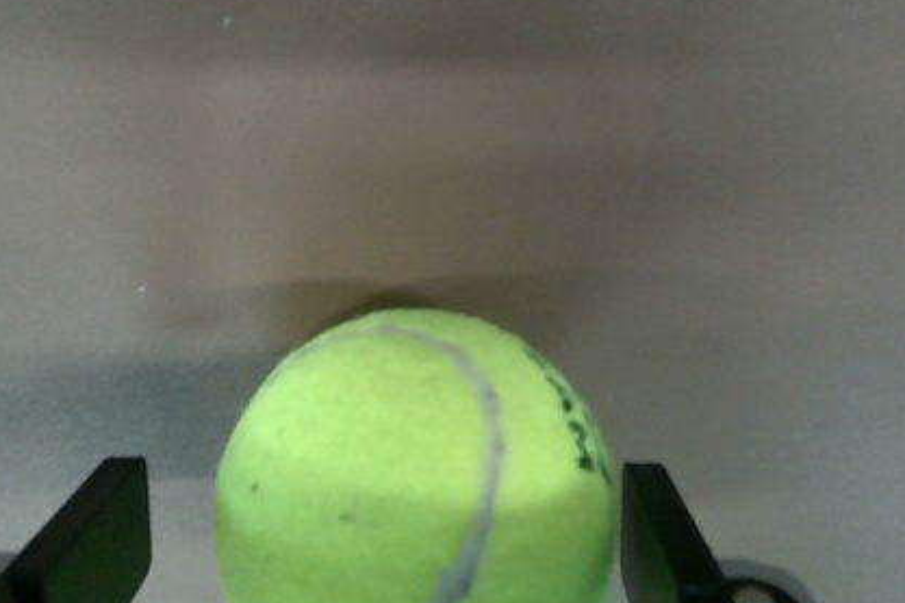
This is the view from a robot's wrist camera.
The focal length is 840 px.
Distance from the end of the fingers to the tennis ball at (415, 506), please. [centimetres] Number only. -> 4.5
